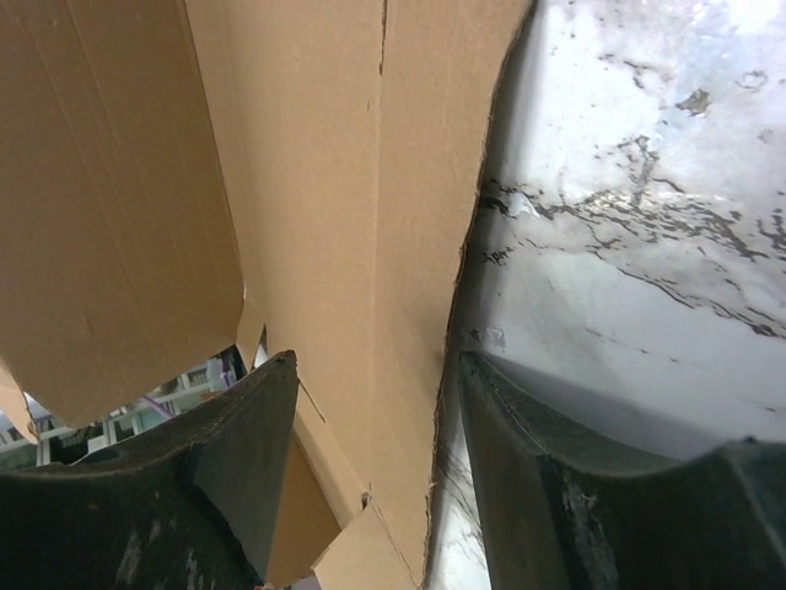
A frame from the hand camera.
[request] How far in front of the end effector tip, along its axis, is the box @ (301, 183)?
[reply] 0.107 metres.
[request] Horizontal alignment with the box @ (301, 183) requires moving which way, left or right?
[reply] Left.
